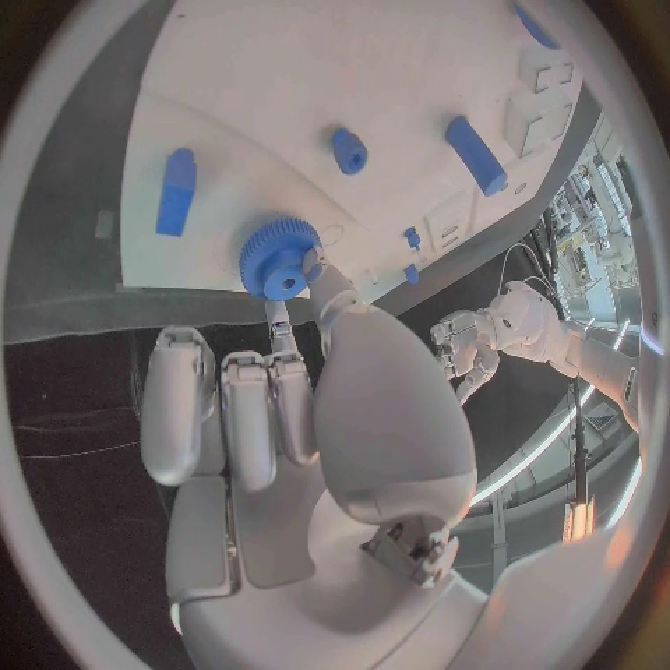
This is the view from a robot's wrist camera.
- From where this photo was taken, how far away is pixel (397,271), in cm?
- Approx. 28.7 cm
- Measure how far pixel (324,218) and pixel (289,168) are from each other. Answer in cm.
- Approx. 4.9 cm
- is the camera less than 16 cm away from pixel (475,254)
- No
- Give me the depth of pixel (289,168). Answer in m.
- Approx. 0.083 m
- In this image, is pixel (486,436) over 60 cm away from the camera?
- Yes
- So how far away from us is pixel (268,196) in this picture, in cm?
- Approx. 9.4 cm
